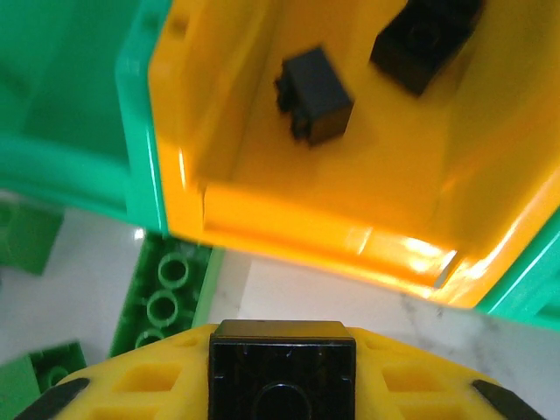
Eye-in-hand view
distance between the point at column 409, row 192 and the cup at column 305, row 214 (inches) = not found
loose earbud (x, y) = not in this picture
nearer of the point at column 454, row 88 and the black brick at column 282, row 348 = black brick at column 282, row 348
the point at column 305, row 223 z-depth (inches) = 4.8
nearer to lens (the point at column 31, row 251 / the point at column 388, row 352) = point at column 388, row 352
